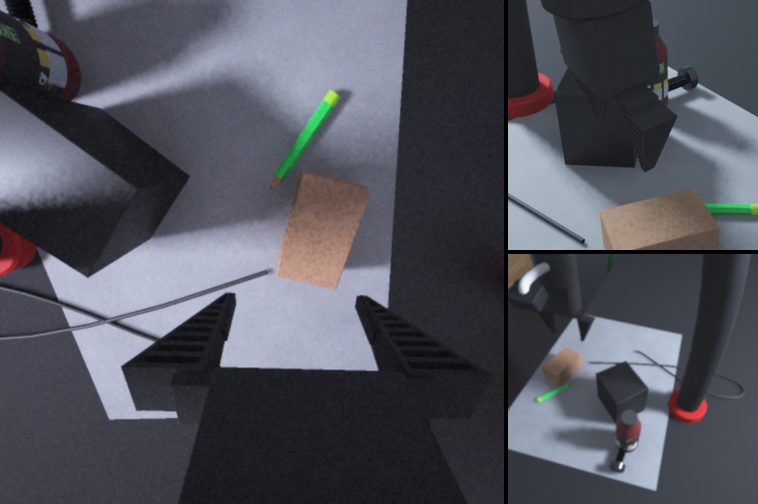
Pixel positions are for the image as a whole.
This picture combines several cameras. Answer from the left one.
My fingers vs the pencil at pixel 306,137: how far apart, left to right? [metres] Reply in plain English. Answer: For the fingers to line up with the pencil at pixel 306,137, the hand should shift 0.011 metres right.
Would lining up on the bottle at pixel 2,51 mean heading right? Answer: no
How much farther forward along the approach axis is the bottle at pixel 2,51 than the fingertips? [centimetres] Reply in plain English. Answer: The forward distance from the fingertips along the gripper's pointing direction to the bottle at pixel 2,51 is 6.8 centimetres.
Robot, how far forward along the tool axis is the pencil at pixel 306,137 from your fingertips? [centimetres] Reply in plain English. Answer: In the gripper's forward direction, the gap from the tips to the pencil at pixel 306,137 measures 11.4 centimetres.
